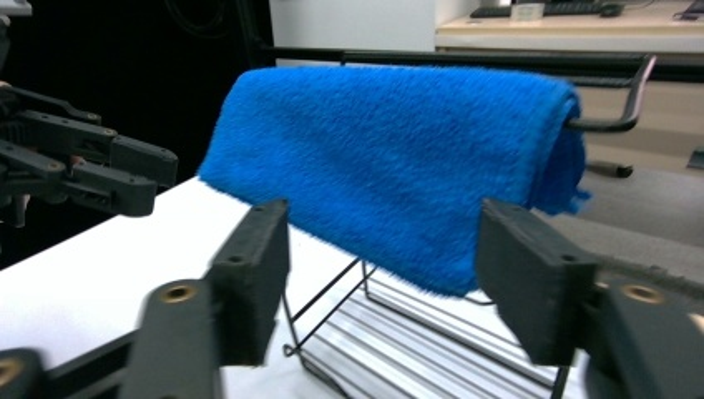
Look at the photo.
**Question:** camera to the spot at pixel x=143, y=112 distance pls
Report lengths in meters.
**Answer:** The depth is 1.388 m.

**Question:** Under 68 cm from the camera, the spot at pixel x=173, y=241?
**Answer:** Yes.

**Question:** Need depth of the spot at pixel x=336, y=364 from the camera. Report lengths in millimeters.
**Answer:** 343 mm.

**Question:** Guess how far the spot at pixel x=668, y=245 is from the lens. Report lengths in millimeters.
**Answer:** Estimated at 1283 mm.

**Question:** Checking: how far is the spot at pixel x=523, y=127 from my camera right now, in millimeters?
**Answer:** Around 119 mm.

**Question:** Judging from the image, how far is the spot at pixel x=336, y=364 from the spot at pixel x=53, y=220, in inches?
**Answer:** Looks like 53.5 in.

